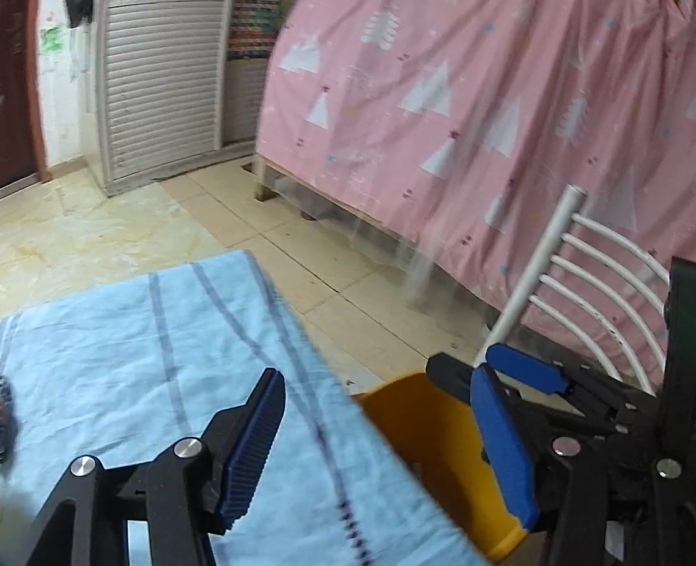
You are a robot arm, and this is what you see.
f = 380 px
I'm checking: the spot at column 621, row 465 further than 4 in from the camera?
No
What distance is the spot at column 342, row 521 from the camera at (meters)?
Around 0.188 m
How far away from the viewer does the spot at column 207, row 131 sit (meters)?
Around 2.040 m
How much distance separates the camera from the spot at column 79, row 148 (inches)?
Around 75.6 in
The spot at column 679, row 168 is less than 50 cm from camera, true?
No
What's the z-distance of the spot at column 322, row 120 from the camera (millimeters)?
Around 1457 mm
